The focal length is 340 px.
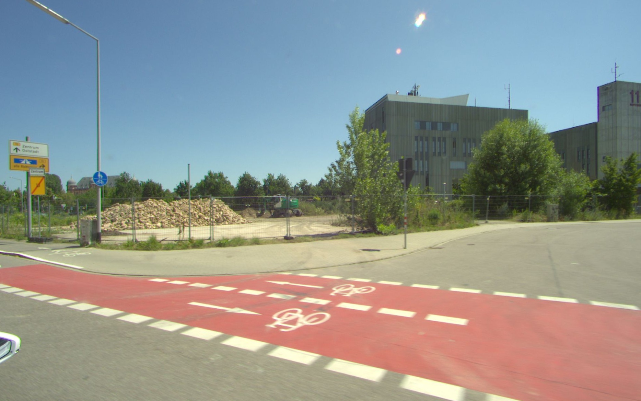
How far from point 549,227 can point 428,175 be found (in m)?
56.2

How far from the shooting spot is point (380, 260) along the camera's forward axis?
10098 mm

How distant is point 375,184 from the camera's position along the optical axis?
1877cm

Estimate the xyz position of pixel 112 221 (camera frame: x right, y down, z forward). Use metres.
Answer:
(-16.35, 1.62, 26.39)

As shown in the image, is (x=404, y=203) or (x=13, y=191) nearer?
(x=404, y=203)

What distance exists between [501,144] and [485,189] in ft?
14.1

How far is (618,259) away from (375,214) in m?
10.4

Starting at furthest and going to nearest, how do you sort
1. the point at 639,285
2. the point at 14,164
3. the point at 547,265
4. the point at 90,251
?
the point at 14,164
the point at 90,251
the point at 547,265
the point at 639,285

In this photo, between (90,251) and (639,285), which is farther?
(90,251)

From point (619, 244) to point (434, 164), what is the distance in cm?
6729

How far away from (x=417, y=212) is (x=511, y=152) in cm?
1556

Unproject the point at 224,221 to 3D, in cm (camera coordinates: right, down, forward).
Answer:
(-863, 185, 3029)

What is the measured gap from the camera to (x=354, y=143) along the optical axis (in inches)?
723

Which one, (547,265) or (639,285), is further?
(547,265)

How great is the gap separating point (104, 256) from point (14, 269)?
2.49 m

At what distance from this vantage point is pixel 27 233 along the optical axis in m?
19.7

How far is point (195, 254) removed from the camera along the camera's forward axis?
11860 millimetres

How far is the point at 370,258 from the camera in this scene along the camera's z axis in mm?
10414

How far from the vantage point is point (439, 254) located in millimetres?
11189

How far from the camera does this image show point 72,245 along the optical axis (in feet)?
46.8

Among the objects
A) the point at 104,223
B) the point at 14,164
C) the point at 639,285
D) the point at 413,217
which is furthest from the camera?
the point at 104,223

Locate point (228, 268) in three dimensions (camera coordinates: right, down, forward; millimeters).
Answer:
(-2503, 1784, 9077)

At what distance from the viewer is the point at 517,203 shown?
28.4m
